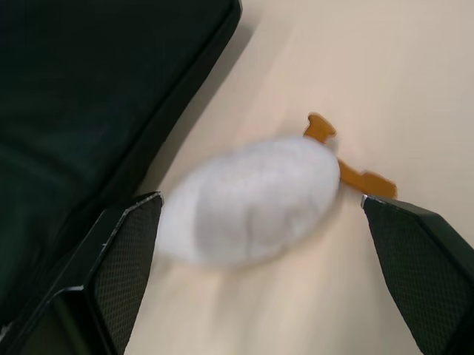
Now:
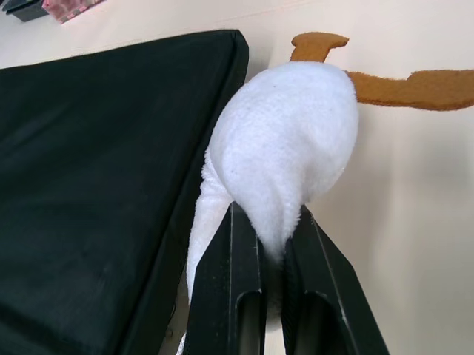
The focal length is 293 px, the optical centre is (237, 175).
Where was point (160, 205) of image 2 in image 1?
[166, 87]
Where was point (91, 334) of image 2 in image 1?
[102, 151]
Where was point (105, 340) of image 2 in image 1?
[112, 156]
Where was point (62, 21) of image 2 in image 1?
out of view
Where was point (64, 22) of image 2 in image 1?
out of view
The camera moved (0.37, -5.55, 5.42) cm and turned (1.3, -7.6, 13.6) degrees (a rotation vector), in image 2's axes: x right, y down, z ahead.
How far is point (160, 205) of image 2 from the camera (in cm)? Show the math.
Same point in image 1: (166, 87)
Lens distortion: small
Corrected for the turn = (166, 87) rotated by (-1.3, 7.6, -13.6) degrees = (189, 110)
Shift in y = 110 - 205 = -95 px
Pixels from centre = 110 - 175 = -65 px
Depth = (focal length * move down - pixels from centre * move ahead) / shift = (293 * (-5.55) - (-65) * 5.42) / (-95) = (-1626.15 - (-352.3)) / (-95) = -1273.85 / (-95) = 13.4 cm
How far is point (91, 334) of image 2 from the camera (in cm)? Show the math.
Same point in image 1: (102, 151)
Lens distortion: small
Corrected for the turn = (102, 151) rotated by (-1.3, 7.6, -13.6) degrees = (145, 185)
Shift in y = 185 - 334 = -149 px
Pixels from centre = 185 - 175 = 10 px
Depth = (focal length * move down - pixels from centre * move ahead) / shift = (293 * (-5.55) - 10 * 5.42) / (-149) = (-1626.15 - 54.2) / (-149) = -1680.35 / (-149) = 11.3 cm
